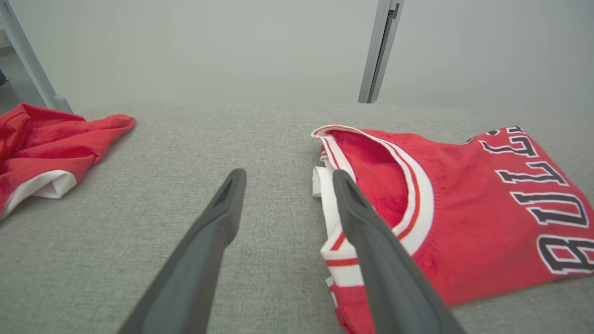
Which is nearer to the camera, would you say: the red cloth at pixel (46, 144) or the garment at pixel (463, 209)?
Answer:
the garment
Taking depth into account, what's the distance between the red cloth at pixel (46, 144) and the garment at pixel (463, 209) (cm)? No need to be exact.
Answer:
38 centimetres
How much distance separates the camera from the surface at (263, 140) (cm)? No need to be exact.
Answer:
28 centimetres
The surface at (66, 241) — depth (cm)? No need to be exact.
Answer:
17 centimetres
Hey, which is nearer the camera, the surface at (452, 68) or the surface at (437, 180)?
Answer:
the surface at (437, 180)
